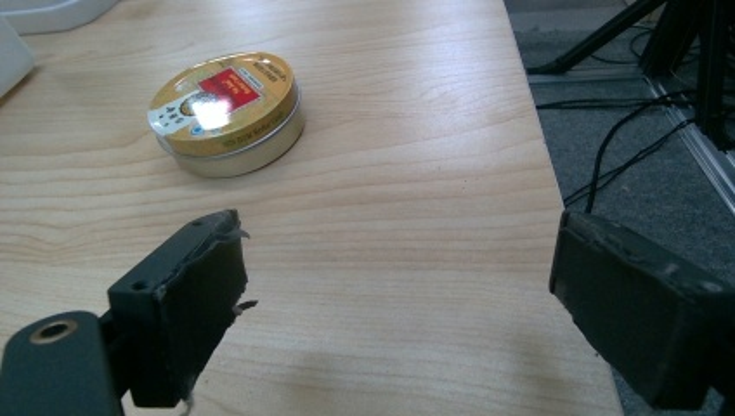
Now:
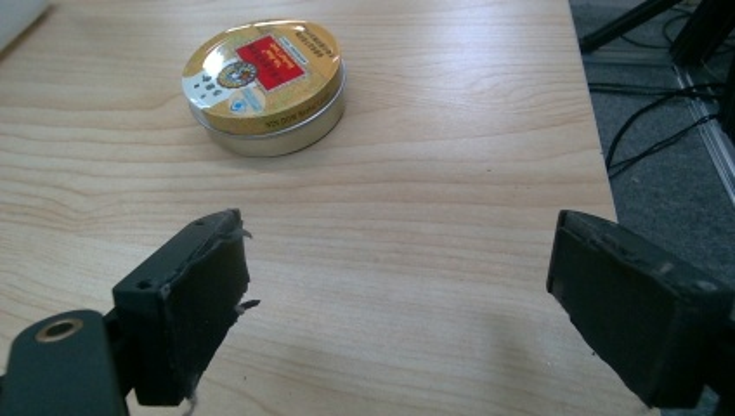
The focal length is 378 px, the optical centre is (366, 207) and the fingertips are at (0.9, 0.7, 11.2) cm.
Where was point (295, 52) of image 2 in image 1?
[252, 80]
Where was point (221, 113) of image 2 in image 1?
[181, 137]
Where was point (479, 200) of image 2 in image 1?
[431, 195]
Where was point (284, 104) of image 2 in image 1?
[239, 124]
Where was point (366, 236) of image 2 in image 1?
[324, 239]
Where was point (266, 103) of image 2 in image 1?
[223, 125]
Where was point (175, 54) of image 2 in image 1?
[148, 96]
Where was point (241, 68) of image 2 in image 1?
[202, 97]
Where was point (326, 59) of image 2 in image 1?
[280, 83]
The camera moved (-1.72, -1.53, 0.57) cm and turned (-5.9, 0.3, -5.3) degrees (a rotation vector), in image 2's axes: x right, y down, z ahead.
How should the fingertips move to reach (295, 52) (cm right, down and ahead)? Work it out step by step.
Same point in image 1: (252, 80)
Lens distortion: small
Corrected for the turn = (252, 80) rotated by (5.9, -0.3, 5.3) degrees = (260, 24)
Shift in x = 260 - 295 = -35 px
Pixels from centre = 260 - 366 = -106 px
Depth = (focal length * move right - pixels from centre * move ahead) / shift = (378 * (-1.72) - (-106) * 0.57) / (-35) = (-650.16 - (-60.42)) / (-35) = -589.74 / (-35) = 16.8 cm
Right of the camera = (x - centre x) * depth / focal length = (295 - 366) * 16.8 / 378 = -3.2 cm
Down from the camera = (y - centre y) * depth / focal length = (52 - 207) * 16.8 / 378 = -6.9 cm
From the fingertips = (right, down, depth) - fingertips = (-3.2, -6.9, 16.8) - (0.9, 0.7, 11.2) = (-4.1, -7.6, 5.6) cm
Between the fingers? no
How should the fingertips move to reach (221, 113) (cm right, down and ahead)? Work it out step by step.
Same point in image 1: (181, 137)
Lens distortion: small
Corrected for the turn = (181, 137) rotated by (5.9, -0.3, 5.3) degrees = (183, 78)
Shift in x = 183 - 221 = -38 px
Pixels from centre = 183 - 366 = -183 px
Depth = (focal length * move right - pixels from centre * move ahead) / shift = (378 * (-1.72) - (-183) * 0.57) / (-38) = (-650.16 - (-104.31)) / (-38) = -545.85 / (-38) = 14.4 cm
Right of the camera = (x - centre x) * depth / focal length = (221 - 366) * 14.4 / 378 = -5.5 cm
Down from the camera = (y - centre y) * depth / focal length = (113 - 207) * 14.4 / 378 = -3.6 cm
From the fingertips = (right, down, depth) - fingertips = (-5.5, -3.6, 14.4) - (0.9, 0.7, 11.2) = (-6.4, -4.3, 3.2) cm
Between the fingers? no
